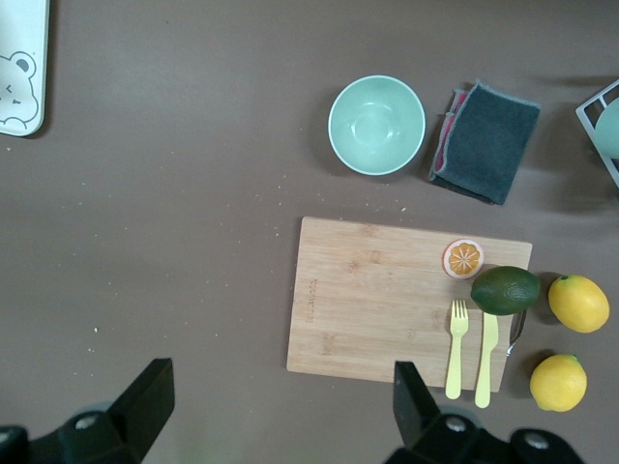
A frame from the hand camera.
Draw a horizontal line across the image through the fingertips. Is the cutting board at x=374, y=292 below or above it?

above

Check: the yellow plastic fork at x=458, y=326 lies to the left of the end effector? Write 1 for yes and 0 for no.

0

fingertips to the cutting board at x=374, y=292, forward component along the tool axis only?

about 370 mm

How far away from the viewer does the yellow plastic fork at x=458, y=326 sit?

about 535 mm

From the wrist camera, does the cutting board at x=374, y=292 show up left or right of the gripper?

right

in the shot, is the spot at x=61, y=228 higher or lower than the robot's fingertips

higher

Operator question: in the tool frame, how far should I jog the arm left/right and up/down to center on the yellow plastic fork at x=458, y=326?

right 225 mm, then down 116 mm

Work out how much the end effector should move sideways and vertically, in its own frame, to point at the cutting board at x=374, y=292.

right 105 mm, then down 69 mm

